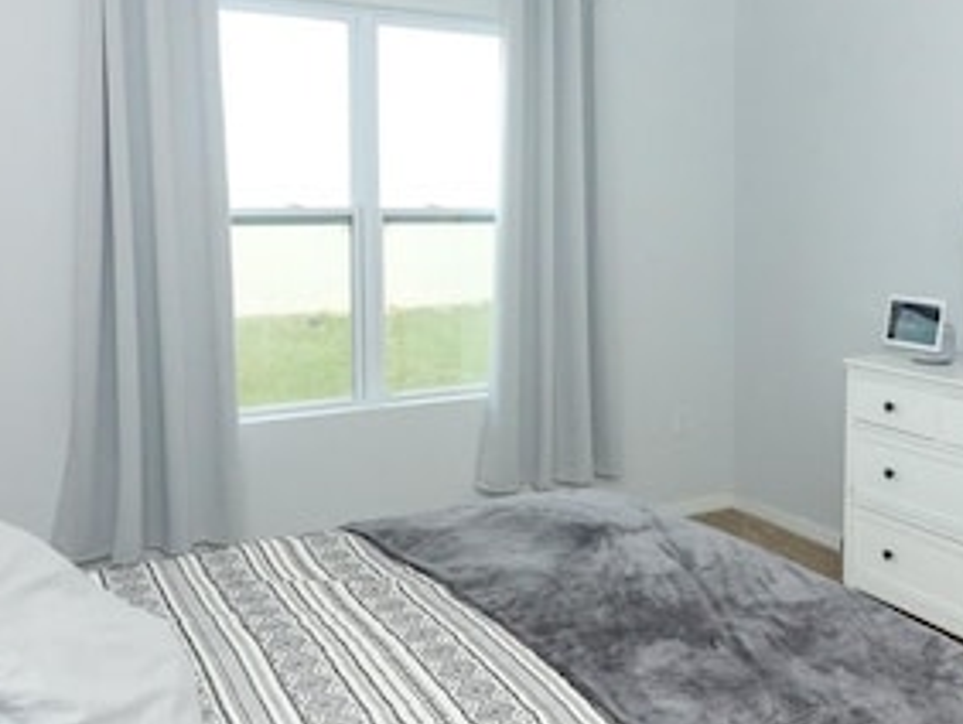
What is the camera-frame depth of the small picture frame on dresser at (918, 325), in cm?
373.6
